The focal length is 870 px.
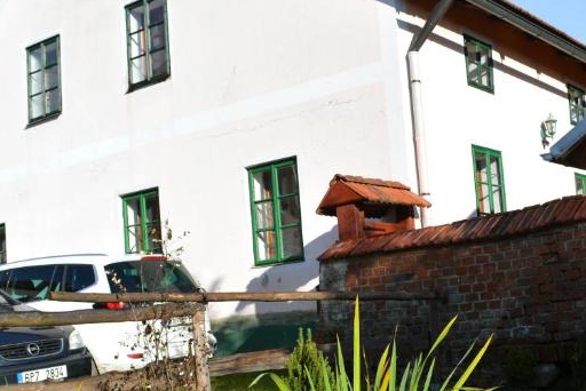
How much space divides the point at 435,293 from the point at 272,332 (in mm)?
4994

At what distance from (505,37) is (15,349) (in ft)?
35.6

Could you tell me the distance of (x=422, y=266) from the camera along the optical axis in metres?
9.47

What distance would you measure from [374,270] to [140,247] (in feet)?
25.1

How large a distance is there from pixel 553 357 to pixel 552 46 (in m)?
9.50

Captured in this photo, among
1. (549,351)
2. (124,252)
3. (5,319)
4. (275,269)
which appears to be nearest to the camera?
(5,319)

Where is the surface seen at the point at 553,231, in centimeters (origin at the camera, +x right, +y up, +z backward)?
(257, -35, -835)

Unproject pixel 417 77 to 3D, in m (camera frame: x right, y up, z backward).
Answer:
(1.88, 1.78, -13.01)

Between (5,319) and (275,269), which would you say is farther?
(275,269)

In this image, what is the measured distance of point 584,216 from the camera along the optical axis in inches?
318

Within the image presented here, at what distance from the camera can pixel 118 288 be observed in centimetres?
1056

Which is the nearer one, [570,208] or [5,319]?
[5,319]

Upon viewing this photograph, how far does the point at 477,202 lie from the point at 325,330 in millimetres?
5267

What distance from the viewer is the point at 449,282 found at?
922 cm

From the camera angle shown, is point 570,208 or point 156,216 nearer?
point 570,208

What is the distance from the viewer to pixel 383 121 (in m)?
13.0

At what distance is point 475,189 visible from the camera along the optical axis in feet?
46.9

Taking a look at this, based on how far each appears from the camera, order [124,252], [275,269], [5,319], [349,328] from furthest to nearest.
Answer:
1. [124,252]
2. [275,269]
3. [349,328]
4. [5,319]

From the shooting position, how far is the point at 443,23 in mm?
13947

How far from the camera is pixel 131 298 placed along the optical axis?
580cm

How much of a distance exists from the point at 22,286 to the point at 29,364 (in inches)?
183

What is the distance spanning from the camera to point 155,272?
10.5 m

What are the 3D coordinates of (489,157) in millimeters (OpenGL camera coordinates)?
(3459, 678, -15047)
